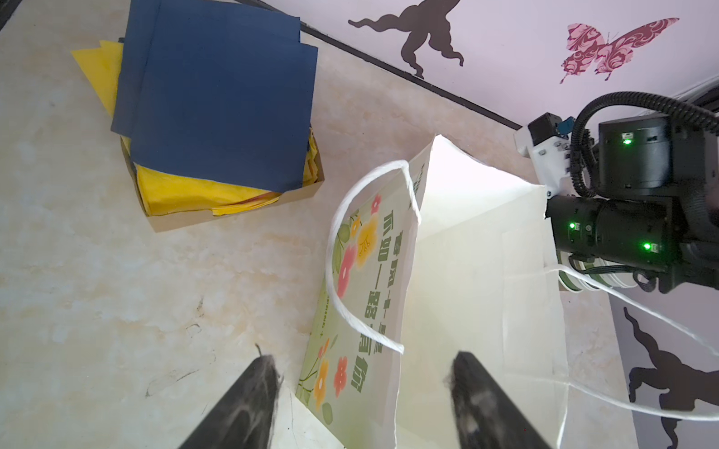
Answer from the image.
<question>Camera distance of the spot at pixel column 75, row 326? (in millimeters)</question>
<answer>318 millimeters</answer>
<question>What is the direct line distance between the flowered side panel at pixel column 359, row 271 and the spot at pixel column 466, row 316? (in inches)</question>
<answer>4.5 inches</answer>
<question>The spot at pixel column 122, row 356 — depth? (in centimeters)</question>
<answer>32.9 centimeters</answer>
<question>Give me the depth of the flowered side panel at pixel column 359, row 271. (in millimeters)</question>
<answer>302 millimeters</answer>
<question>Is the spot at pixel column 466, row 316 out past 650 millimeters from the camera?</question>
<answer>No</answer>
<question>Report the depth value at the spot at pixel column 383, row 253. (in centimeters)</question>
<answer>26.6 centimeters</answer>
